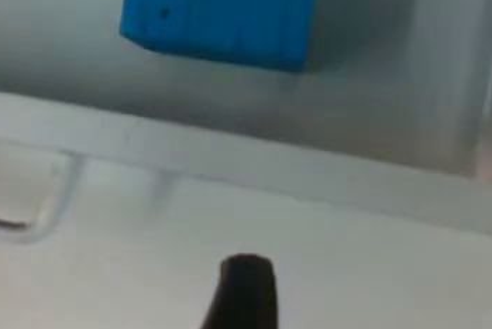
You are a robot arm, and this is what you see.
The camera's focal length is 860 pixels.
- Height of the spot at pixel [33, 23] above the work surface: 0.0in
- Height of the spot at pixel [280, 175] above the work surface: 2.5in
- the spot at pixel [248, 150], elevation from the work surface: 2.6in
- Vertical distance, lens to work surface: 11.3in
